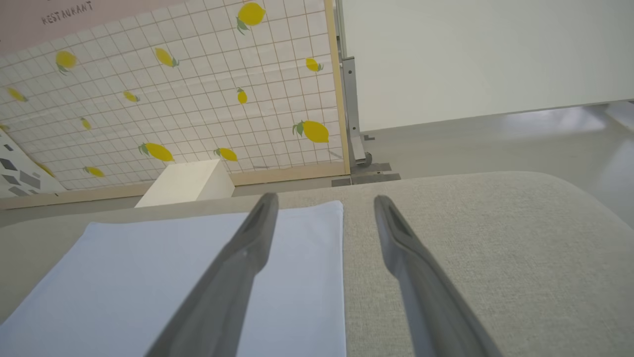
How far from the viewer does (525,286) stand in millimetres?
219

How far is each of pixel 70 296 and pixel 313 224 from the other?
1.017ft

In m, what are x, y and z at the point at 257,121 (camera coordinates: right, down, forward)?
(-0.197, -0.182, 0.812)

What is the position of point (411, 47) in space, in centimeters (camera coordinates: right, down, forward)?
(31.4, -43.0, 80.9)

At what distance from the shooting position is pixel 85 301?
0.271 m

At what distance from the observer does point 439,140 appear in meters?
1.045

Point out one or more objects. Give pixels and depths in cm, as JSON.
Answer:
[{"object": "white box", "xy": [186, 180], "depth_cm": 84.6}, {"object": "lemon-patterned wall", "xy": [173, 99], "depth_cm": 77.2}]

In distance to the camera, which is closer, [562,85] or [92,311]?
[92,311]

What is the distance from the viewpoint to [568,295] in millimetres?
208

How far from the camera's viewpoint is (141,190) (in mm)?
1039

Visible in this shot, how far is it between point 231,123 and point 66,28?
50.9 cm

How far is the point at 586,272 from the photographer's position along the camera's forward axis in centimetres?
22.0

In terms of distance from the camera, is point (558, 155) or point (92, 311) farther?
point (558, 155)

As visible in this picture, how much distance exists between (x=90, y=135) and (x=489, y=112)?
4.939 feet

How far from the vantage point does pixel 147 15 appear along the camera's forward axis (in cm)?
62.2

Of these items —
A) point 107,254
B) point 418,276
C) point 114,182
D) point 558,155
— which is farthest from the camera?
point 114,182

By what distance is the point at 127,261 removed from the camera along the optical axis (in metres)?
0.312

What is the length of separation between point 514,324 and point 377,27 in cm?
83.3
